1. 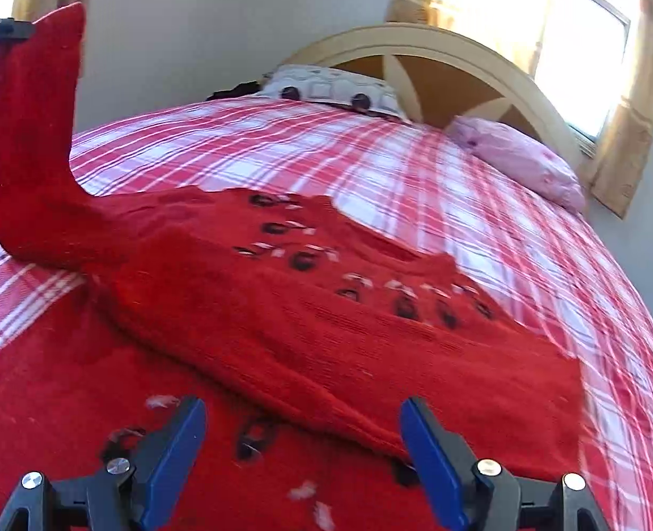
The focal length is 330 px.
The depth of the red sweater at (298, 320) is 8 inches.
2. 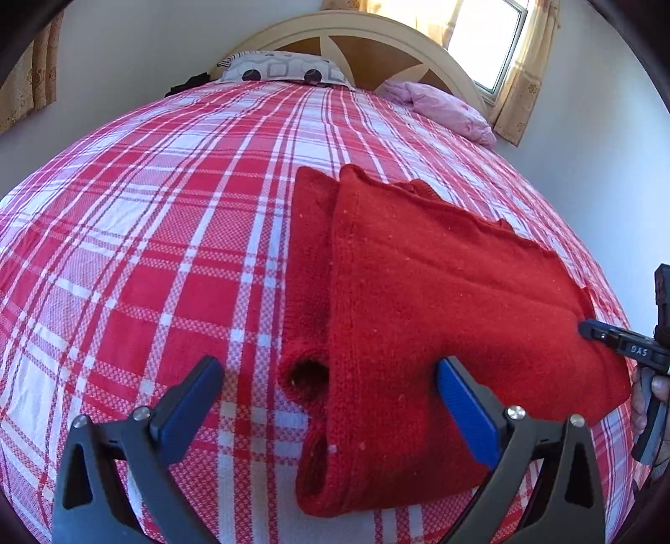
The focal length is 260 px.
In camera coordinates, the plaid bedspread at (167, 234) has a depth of 6 inches.
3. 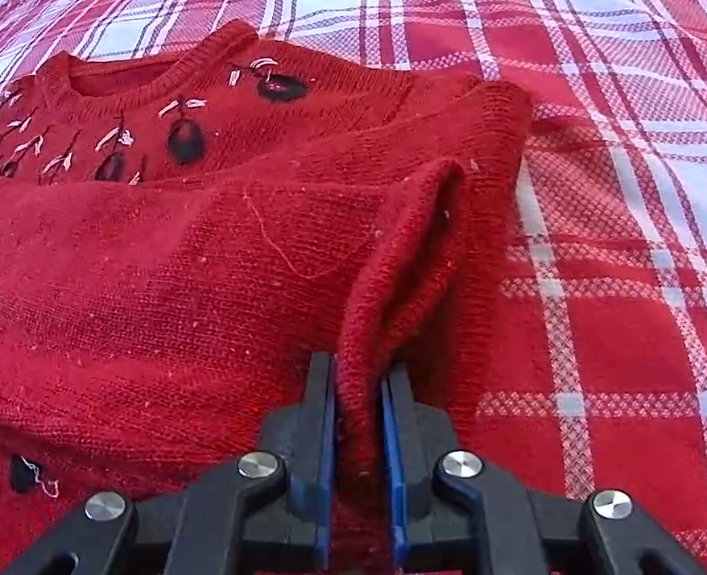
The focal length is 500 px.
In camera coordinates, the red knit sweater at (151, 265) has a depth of 6 inches.
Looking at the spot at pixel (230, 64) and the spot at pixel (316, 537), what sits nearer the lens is the spot at pixel (316, 537).
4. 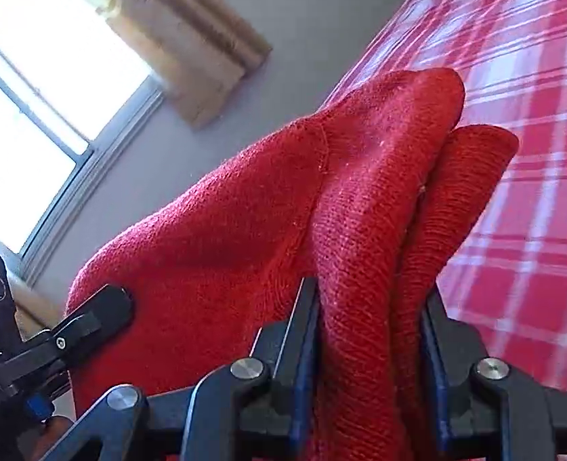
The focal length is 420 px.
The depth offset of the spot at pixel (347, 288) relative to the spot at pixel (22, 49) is -46 inches.
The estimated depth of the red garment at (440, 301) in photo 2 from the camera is 5 inches.
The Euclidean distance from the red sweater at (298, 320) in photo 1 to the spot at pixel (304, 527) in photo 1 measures 5 inches.
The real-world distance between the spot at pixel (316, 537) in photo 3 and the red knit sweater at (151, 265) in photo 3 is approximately 4 inches.
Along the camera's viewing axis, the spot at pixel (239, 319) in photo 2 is 5 inches out.
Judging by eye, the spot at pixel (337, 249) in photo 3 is 5 inches from the camera.
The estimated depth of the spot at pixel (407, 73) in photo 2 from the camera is 42 inches.
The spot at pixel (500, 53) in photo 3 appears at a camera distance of 8 inches.
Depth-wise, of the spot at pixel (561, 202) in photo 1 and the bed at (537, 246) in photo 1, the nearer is the bed at (537, 246) in photo 1.
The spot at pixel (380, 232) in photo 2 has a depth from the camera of 6 inches.
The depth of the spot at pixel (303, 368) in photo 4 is 3 inches.
